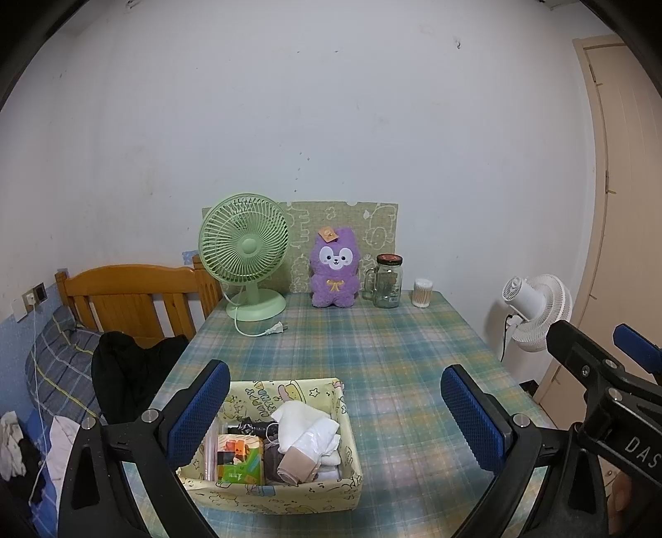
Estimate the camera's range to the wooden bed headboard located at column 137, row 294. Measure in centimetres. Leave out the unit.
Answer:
73.2
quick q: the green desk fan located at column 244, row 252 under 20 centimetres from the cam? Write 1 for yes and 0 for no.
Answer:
0
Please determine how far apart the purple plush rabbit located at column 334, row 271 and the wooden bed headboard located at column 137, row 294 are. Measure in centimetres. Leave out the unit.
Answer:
73.0
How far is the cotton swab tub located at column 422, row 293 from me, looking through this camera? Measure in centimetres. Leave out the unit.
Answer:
69.8
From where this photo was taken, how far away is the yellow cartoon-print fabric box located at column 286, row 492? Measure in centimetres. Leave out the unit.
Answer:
17.2
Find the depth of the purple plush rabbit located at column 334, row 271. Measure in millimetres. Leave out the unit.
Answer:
683
